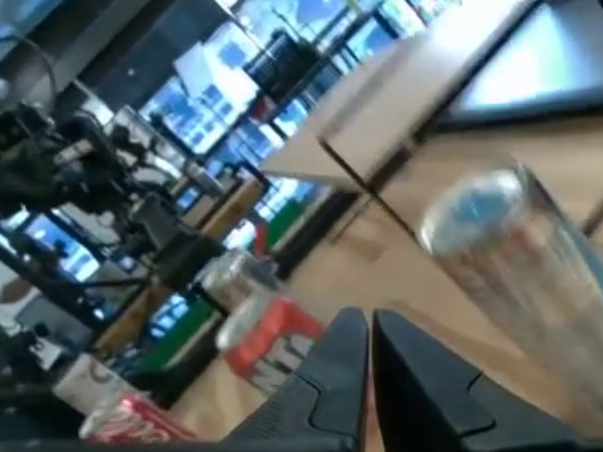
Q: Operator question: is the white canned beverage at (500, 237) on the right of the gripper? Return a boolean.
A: True
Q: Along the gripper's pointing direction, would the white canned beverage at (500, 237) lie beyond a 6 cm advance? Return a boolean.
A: True
